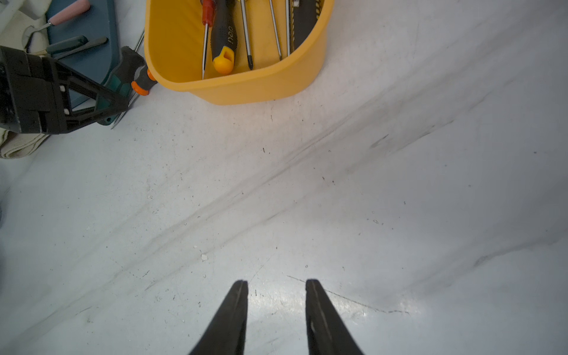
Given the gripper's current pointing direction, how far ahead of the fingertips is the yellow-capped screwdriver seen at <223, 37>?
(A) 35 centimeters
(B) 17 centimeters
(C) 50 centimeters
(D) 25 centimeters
B
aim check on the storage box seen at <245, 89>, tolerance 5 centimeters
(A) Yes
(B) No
B
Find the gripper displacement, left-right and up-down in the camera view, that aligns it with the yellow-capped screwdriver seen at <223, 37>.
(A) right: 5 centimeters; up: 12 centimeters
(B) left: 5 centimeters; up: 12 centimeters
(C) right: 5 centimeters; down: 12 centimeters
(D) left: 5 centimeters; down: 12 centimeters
B
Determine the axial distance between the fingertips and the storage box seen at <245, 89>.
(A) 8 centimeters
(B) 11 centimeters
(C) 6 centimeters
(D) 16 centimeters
B
